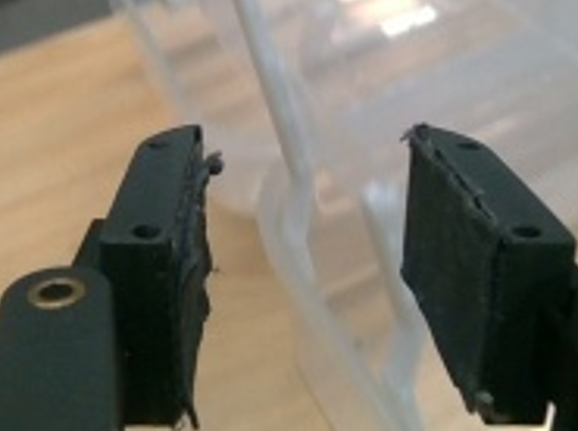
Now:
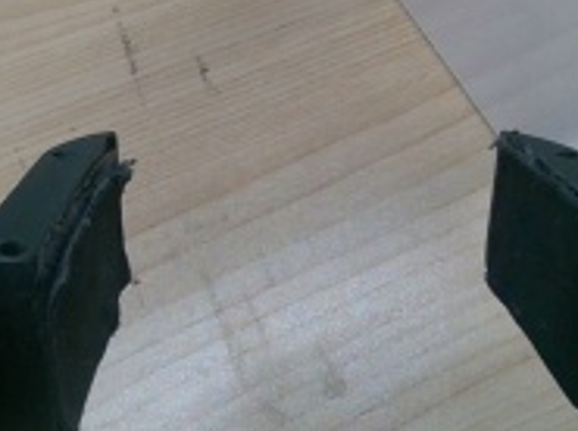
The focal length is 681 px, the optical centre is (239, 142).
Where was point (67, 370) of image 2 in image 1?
on the gripper
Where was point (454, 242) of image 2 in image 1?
out of view
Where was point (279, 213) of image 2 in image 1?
out of view
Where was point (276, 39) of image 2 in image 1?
[218, 426]
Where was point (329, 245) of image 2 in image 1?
out of view
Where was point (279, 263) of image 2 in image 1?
out of view
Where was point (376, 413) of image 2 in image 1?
out of view
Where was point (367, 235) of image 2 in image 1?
out of view
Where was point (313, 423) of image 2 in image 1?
out of view
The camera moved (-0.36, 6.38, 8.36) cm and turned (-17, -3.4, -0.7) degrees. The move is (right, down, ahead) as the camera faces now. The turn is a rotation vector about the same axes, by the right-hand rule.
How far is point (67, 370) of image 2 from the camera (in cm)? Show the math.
Match in image 1: it moves with the camera, so can't triangulate
Estimated depth: about 7.7 cm
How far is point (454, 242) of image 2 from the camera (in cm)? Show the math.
Match in image 1: out of view, so can't triangulate
Estimated depth: about 18.1 cm
